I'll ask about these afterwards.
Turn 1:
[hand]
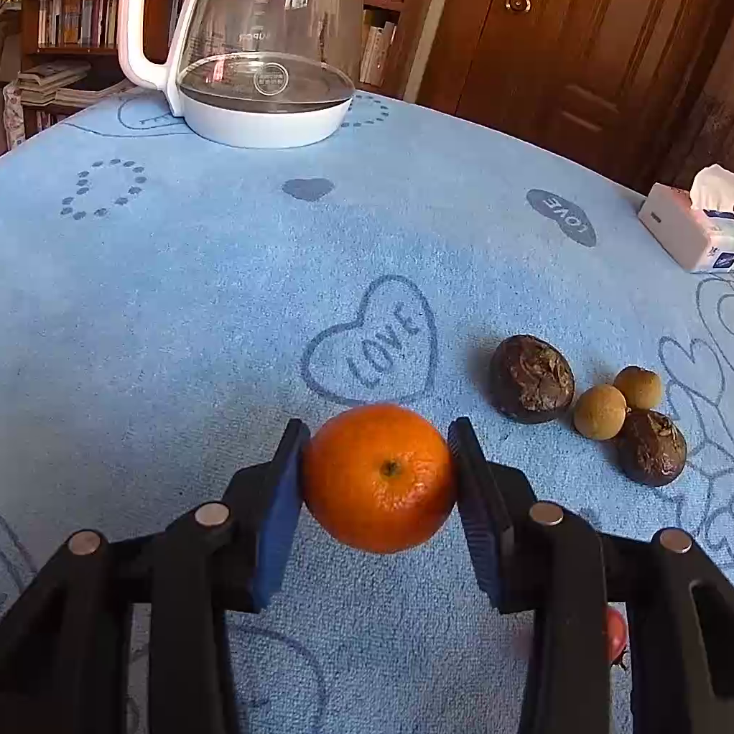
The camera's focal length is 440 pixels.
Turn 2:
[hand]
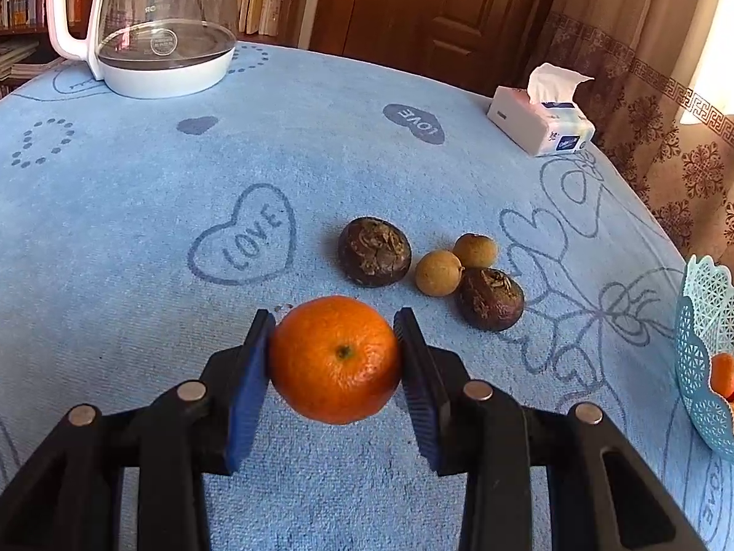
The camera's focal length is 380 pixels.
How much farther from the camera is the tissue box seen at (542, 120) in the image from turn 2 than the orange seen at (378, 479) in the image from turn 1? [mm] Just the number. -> 271
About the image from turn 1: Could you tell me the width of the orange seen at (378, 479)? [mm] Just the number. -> 37
